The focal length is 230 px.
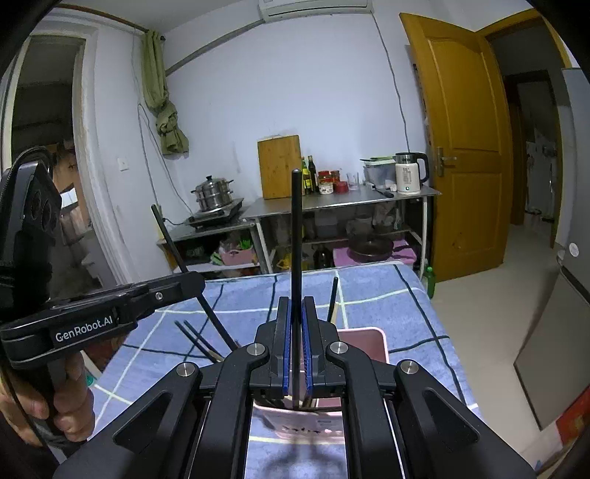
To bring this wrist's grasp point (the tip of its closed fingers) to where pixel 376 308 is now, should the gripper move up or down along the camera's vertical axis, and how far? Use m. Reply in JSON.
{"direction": "down", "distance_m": 0.092}

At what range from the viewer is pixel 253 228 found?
1.302 m

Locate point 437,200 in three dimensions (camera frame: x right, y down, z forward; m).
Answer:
(0.913, -0.298, 1.201)

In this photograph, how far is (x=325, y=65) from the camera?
48.44 inches

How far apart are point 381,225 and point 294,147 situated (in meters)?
0.813

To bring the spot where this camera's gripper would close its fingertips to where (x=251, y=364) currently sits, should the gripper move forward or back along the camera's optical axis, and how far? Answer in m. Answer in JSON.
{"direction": "back", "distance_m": 0.059}

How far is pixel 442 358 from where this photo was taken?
285 millimetres

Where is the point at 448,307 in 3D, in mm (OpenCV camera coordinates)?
(1040, 395, 1218)

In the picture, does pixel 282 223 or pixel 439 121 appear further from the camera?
pixel 282 223

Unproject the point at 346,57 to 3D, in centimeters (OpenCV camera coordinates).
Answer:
(38.8, -138.0, 117.7)

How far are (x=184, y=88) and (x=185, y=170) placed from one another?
0.718 meters

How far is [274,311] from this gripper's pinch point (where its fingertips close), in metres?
0.400

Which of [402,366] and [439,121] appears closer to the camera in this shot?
[402,366]

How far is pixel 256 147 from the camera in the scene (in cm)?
153.9

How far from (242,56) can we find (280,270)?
1.676 metres

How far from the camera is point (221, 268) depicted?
140.6 cm

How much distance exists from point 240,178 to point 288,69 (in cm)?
92.7

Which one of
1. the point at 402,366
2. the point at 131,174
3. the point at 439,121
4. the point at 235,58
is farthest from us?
the point at 235,58

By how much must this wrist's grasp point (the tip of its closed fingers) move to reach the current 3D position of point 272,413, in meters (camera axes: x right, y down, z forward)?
(-0.024, 0.145, 0.071)

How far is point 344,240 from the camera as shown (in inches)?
61.20

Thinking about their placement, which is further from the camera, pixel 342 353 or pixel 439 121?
pixel 439 121

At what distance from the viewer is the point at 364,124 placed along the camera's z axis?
1388mm

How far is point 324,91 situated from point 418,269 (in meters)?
1.406

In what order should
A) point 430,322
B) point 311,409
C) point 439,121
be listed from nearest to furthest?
point 311,409 < point 430,322 < point 439,121

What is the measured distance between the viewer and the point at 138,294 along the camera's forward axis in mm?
98

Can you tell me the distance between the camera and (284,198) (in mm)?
1567

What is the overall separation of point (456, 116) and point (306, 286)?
1.402 meters
